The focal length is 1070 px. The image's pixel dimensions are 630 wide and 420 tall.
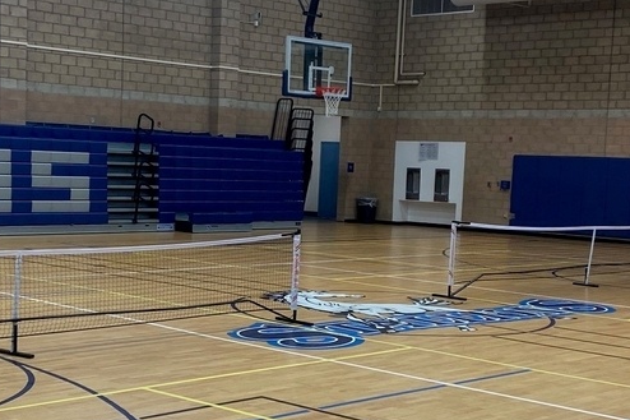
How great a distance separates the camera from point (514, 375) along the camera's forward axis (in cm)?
975

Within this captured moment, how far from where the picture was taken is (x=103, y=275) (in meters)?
16.6

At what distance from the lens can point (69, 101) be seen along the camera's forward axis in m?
25.7

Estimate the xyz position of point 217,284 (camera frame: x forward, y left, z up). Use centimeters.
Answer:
(1576, 145, -110)

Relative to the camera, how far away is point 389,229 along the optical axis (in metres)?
30.5

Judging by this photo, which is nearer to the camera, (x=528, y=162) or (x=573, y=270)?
(x=573, y=270)

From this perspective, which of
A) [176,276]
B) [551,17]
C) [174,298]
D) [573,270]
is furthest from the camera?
[551,17]

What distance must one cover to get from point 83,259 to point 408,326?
8524mm

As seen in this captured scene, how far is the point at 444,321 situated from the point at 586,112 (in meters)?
17.5

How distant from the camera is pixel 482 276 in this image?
1827cm

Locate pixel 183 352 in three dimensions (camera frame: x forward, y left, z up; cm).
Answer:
(1013, 127, -137)

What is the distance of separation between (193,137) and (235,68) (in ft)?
10.3

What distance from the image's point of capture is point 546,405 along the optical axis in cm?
857

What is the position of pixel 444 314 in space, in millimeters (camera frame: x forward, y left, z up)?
(13449, -1616, -1319)

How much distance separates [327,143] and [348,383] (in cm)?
2432

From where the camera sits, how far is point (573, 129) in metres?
29.3

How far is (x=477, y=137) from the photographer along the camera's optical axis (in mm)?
31351

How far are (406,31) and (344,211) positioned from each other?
18.9ft

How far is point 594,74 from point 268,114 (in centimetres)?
890

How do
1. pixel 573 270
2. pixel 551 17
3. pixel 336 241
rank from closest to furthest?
pixel 573 270, pixel 336 241, pixel 551 17

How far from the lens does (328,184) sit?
33.5 m

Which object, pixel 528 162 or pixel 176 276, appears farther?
pixel 528 162

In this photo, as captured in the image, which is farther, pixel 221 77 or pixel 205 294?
pixel 221 77
